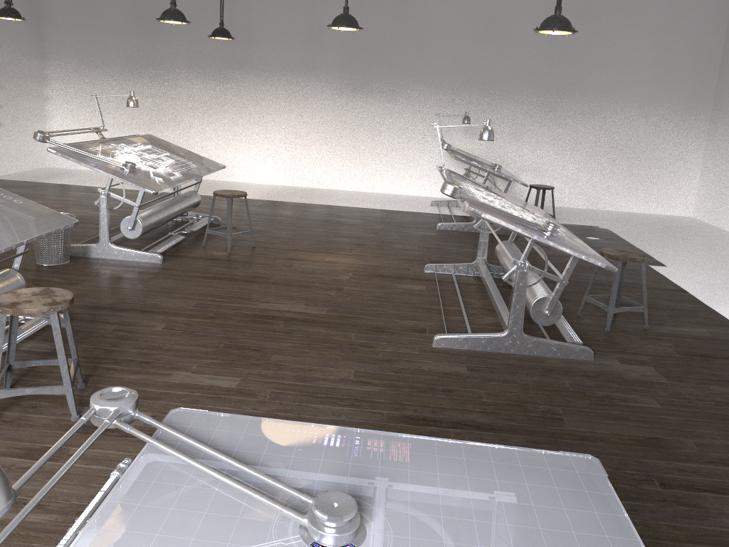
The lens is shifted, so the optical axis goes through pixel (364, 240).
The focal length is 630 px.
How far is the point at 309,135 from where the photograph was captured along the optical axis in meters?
9.99

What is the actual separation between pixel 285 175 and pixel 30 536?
328 inches

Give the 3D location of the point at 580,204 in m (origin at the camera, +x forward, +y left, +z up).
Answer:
(9.96, -3.41, 0.57)

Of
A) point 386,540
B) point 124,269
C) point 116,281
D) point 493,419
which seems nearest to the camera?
point 386,540

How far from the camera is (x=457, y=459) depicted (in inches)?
50.0

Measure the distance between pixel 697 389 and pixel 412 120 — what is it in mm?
6944

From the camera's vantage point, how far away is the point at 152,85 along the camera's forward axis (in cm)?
997

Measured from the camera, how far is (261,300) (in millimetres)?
4522

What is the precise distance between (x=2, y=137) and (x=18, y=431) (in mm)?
7867

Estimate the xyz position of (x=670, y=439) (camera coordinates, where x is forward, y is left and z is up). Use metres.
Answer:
(2.97, -1.44, -0.94)

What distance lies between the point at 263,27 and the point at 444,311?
670cm

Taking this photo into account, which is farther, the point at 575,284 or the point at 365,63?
the point at 365,63

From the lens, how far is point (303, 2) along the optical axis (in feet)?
31.4

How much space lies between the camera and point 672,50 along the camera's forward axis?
9384 millimetres

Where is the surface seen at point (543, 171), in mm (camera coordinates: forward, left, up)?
(9888, -2808, 1086)

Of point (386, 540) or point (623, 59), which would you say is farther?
point (623, 59)

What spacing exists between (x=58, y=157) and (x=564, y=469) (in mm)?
10696

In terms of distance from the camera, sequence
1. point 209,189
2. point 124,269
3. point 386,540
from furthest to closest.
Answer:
point 209,189
point 124,269
point 386,540

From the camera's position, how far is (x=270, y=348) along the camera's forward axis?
369cm

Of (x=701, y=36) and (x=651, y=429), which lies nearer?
(x=651, y=429)

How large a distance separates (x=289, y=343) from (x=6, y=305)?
62.7 inches

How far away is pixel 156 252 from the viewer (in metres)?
5.34

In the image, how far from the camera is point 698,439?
2.99m
